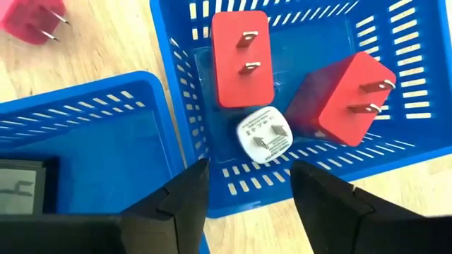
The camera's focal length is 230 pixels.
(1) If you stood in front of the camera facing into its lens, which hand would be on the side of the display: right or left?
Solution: Right
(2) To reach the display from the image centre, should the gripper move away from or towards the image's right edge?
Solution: Away from
